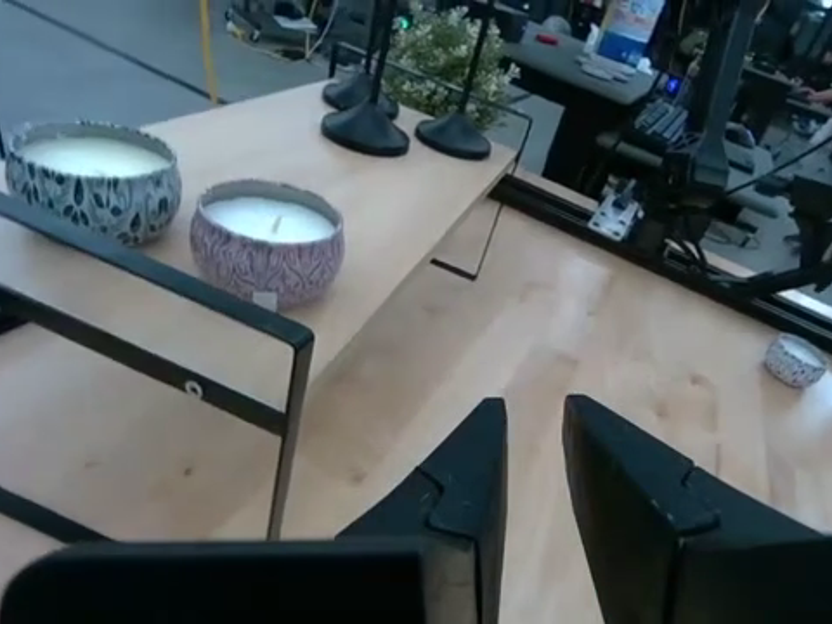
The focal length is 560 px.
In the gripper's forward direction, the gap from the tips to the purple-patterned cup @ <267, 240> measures 11.3 centimetres.
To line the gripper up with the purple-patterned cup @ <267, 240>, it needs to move 9.0 centimetres left.
